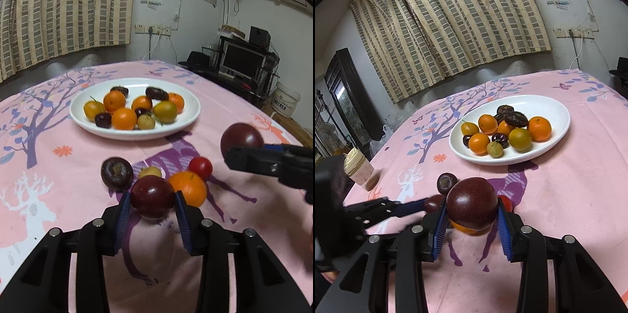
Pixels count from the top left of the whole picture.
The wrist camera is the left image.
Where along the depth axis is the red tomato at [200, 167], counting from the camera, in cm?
16.9 cm.

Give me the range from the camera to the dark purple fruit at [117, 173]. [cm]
15.4 cm.

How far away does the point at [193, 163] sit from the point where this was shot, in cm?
17.4 cm.

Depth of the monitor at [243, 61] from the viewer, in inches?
40.1 in.

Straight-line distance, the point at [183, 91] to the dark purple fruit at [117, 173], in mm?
264 mm.

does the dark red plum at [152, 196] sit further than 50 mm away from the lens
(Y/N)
Y.

